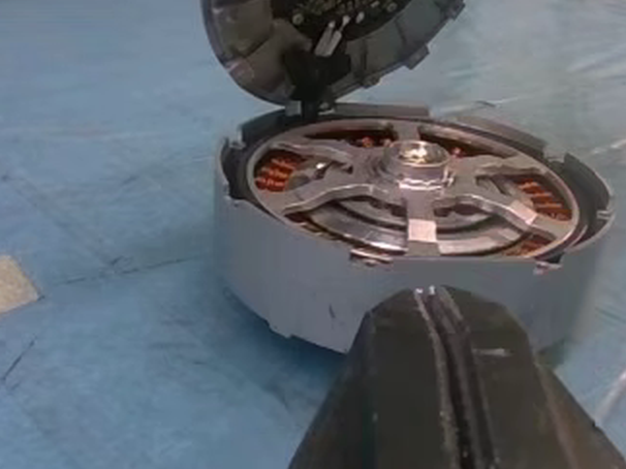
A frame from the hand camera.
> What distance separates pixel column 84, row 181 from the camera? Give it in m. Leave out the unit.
0.238
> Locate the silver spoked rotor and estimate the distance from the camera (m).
column 407, row 177, 0.170 m
